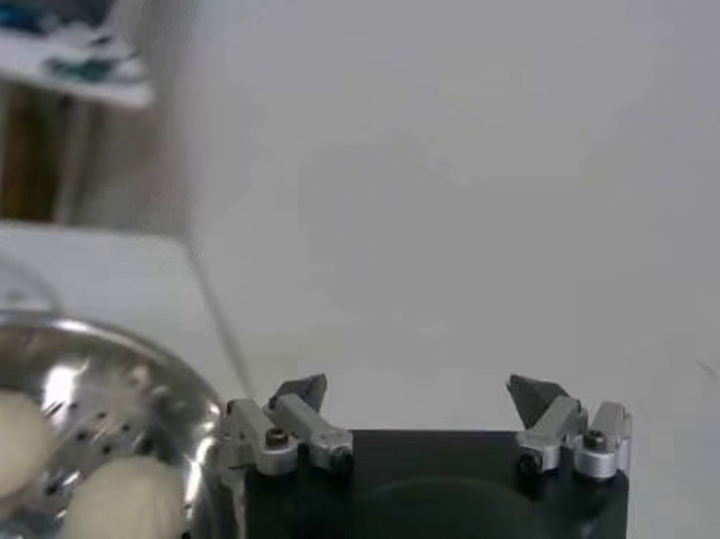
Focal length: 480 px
Give me the direct distance from pixel column 421, row 355 to pixel column 213, row 419. [centimetres] Roughly is fine.
19 centimeters

Camera-wise, pixel column 113, row 463 or pixel column 421, row 355, which is closer?
Pixel column 113, row 463

What's the front-to-back distance from pixel column 213, row 419 to pixel column 63, row 276, relative to the camera in centimetres? Roughly is fine.
33 centimeters

Estimate how far from the lens pixel column 336, row 49 is. [centimetres] Roughly is fine.
58 centimeters

Pixel column 90, row 347 — depth in centimetres? Roughly is fine.
41 centimeters

